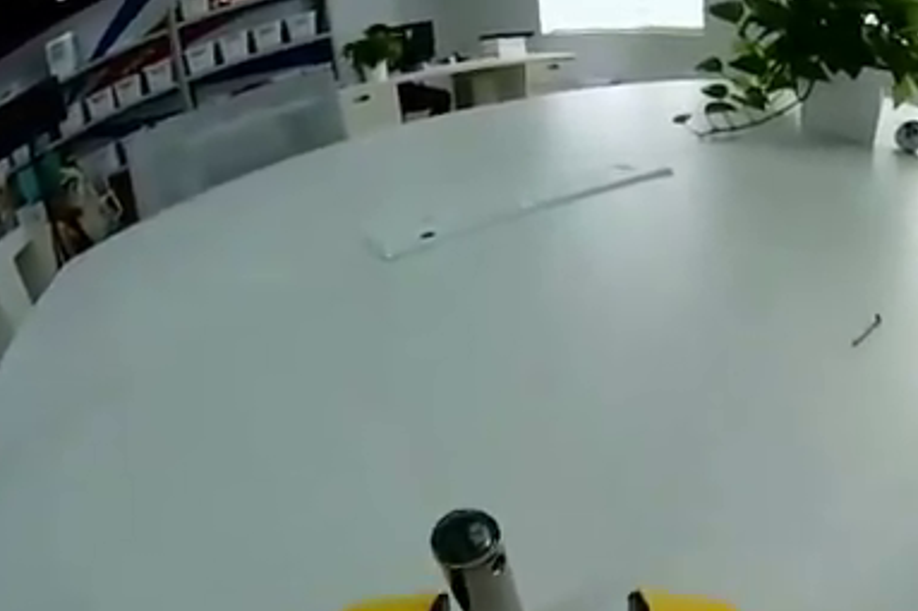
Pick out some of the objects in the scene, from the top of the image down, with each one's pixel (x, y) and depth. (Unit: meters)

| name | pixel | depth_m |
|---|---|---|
| white storage bin | [267, 37] | 3.518 |
| white storage bin | [236, 46] | 3.404 |
| green potted plant | [372, 56] | 2.590 |
| white storage bin | [159, 77] | 3.139 |
| white desk | [372, 106] | 2.387 |

